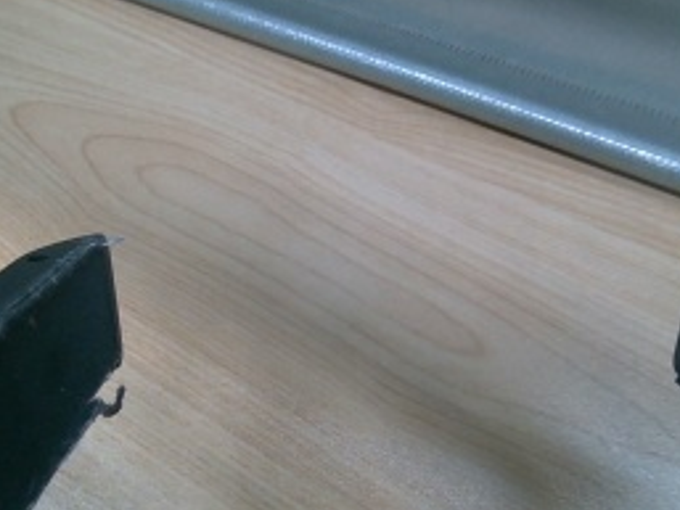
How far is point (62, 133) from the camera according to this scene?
0.17 m

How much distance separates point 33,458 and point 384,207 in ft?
0.35

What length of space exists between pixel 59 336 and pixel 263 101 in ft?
0.40

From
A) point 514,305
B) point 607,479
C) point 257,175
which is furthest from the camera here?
point 257,175

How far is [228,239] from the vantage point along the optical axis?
0.483ft

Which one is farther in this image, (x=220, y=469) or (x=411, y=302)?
(x=411, y=302)

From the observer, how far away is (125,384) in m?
0.13

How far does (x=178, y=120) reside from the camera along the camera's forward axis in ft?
0.56

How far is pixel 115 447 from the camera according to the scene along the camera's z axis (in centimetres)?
11.9

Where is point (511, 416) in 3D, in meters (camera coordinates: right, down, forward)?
(0.036, 0.034, 0.122)

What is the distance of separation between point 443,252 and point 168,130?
88mm

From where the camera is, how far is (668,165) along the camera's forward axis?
6.13 inches

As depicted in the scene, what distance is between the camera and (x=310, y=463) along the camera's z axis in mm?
117

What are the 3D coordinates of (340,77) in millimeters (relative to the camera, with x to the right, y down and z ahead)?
(0, -57, 182)

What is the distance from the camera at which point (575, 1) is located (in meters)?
0.20

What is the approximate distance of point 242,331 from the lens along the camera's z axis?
13.3cm

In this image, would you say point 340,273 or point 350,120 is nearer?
point 340,273

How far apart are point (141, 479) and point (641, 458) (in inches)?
3.96

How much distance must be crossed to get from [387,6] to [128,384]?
15.3cm

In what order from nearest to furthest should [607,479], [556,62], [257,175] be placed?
[607,479]
[257,175]
[556,62]

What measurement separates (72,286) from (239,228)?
0.261ft

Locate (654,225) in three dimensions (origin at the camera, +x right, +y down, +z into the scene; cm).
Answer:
(8.3, -0.8, 15.0)

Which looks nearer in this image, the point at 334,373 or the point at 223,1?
the point at 334,373
